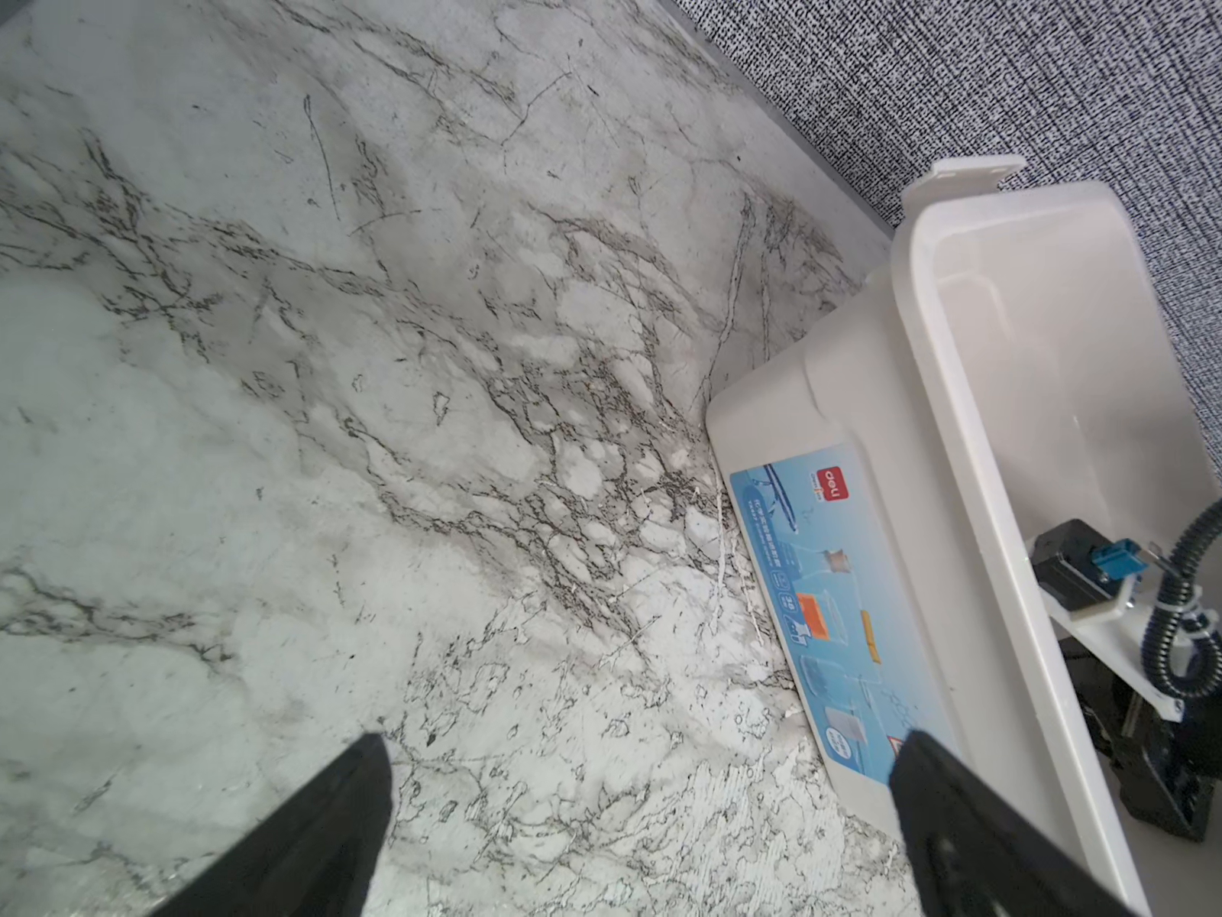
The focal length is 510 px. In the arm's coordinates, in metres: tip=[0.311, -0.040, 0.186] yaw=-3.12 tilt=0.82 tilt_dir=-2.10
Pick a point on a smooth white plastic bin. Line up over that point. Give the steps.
Smooth white plastic bin: pixel (993, 380)
Going straight down, the gripper lands at: (453, 655)
Error right in the image ≈ 0.341 m
Error up in the image ≈ 0.164 m
Image right, in the arm's axes = (cos(yaw), sin(yaw)) = (cos(-3.12), sin(-3.12)) = (-1.000, -0.022)
Image up, in the arm's axes = (-sin(yaw), cos(yaw)) = (0.022, -1.000)
Move = error right * image right + error up * image up = 0.341 * (-1.000, -0.022) + 0.164 * (0.022, -1.000) = (-0.337, -0.172) m
New position = tip + move = (0.311, -0.040) + (-0.337, -0.172) = (-0.026, -0.212) m
Length of the move = sqrt((-0.337)^2 + (-0.172)^2) = 0.378 m
Lined up before moving (within 0.02 m)? 0.378 >= 0.02, so no
